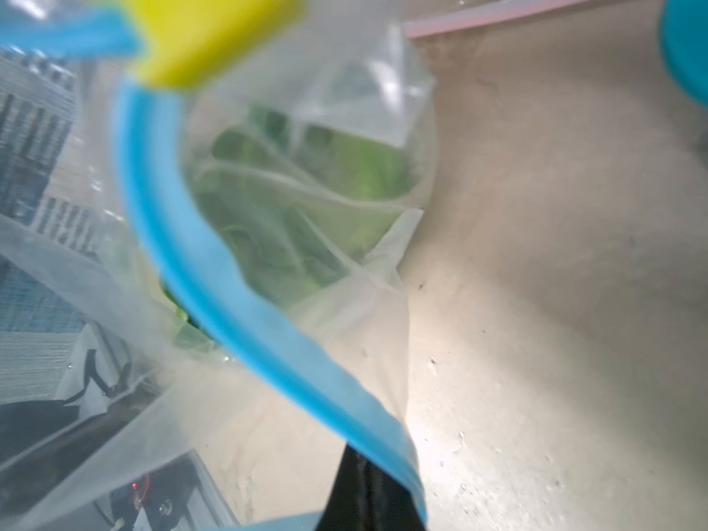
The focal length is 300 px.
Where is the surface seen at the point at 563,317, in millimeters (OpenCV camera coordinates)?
(118, 27, 161)

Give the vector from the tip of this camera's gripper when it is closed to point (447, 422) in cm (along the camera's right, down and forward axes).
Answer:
(5.3, 4.3, 9.0)

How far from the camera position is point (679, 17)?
0.074 meters

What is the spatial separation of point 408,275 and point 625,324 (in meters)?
0.125

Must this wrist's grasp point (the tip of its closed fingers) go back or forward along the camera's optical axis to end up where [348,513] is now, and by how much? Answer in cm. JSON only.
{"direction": "back", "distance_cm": 3.3}

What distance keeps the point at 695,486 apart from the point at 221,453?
1.106ft

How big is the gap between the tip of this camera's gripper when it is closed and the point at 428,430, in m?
0.116

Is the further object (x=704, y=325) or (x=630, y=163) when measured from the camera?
(x=630, y=163)

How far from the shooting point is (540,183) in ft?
0.593

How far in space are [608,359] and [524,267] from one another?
0.060 m

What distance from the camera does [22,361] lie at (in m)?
0.526

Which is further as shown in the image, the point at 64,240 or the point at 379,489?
the point at 64,240

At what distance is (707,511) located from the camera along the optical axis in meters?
0.120

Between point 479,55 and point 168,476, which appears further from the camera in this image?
point 168,476

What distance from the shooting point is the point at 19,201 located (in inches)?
17.84

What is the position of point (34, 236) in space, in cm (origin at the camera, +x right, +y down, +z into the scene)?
(-48.1, -4.1, 47.8)

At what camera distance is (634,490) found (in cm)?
13.3

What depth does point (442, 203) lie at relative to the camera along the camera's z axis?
0.703 feet

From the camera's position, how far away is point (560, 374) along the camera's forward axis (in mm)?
157

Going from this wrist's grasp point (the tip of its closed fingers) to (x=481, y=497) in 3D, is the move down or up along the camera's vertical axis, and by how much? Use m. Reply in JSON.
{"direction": "down", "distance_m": 0.074}

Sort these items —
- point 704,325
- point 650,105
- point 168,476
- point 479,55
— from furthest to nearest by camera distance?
point 168,476 > point 479,55 > point 650,105 > point 704,325

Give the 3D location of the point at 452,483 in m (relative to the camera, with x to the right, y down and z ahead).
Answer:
(0.060, 0.122, 0.177)

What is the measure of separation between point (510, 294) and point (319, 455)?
0.181 m

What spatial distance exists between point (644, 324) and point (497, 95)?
16.1 cm

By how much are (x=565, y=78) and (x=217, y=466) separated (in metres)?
0.412

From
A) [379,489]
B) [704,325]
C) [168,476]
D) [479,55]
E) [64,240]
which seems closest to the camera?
[379,489]

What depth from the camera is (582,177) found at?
169 millimetres
